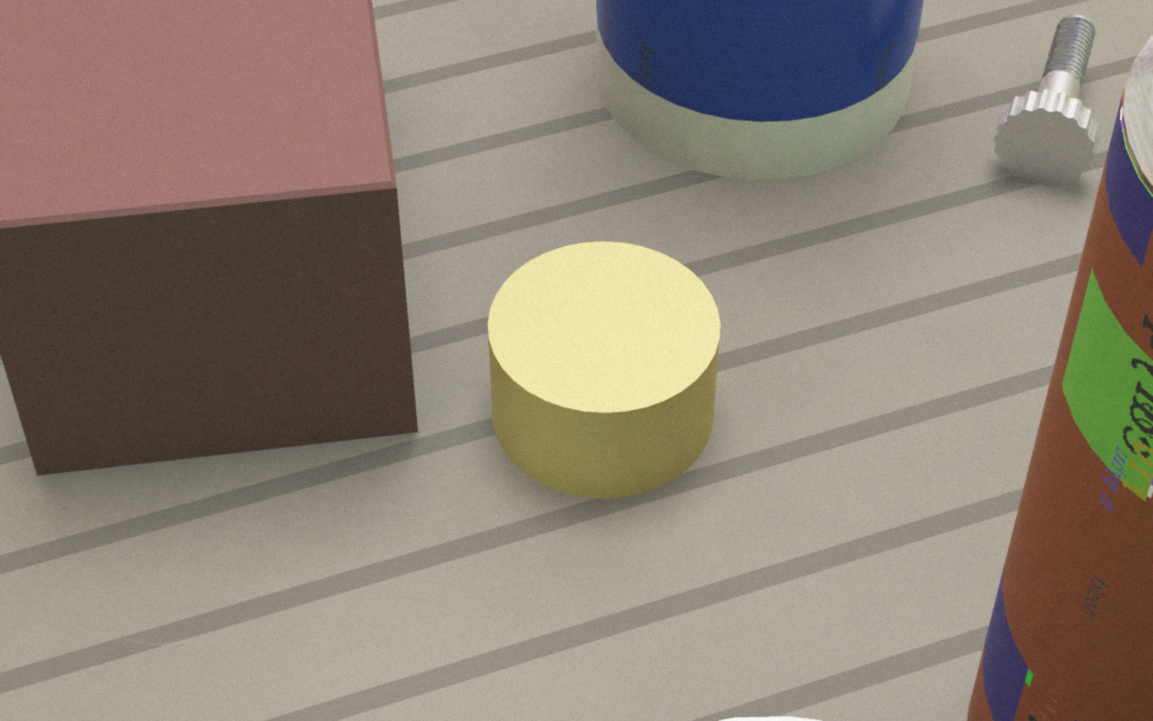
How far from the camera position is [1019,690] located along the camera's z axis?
0.292 metres

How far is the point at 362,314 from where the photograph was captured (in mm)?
345

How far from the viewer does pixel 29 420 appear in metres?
0.352

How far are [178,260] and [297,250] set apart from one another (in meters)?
0.018

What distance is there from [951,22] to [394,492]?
0.165 m

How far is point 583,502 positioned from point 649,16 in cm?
9.5

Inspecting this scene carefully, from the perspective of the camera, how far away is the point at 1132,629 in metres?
0.262

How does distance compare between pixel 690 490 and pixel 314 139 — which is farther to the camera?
pixel 690 490

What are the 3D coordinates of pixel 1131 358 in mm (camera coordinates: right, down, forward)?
(62, 0, 237)

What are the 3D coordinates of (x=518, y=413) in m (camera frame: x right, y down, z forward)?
(-0.010, 0.009, 0.353)

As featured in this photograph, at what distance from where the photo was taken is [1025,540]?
0.280 metres

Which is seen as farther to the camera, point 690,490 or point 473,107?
point 473,107

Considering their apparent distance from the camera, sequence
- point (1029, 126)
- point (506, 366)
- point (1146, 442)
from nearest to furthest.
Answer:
1. point (1146, 442)
2. point (506, 366)
3. point (1029, 126)

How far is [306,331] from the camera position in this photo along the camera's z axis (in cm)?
34.6

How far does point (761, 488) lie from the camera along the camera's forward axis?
36.2 centimetres

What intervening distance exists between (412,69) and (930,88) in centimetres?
10.5

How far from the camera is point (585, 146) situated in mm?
419
